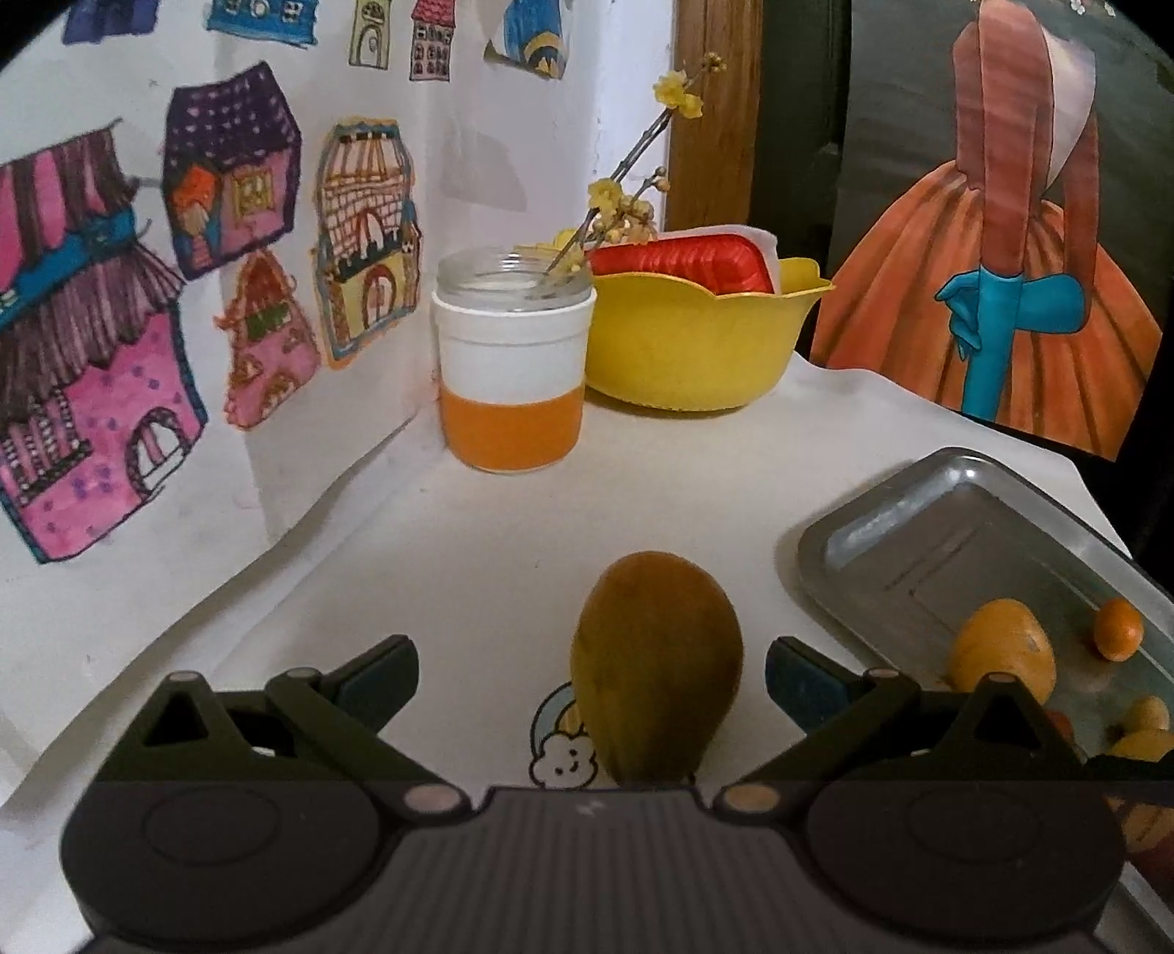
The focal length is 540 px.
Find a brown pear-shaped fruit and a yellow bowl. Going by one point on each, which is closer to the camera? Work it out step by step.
Brown pear-shaped fruit: at (658, 637), depth ≈ 14.0 cm
Yellow bowl: at (670, 346), depth ≈ 29.9 cm
Depths: 14.0 < 29.9
Answer: brown pear-shaped fruit
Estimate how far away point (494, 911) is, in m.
0.041
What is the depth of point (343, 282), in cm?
18.8
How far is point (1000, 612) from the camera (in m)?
0.161
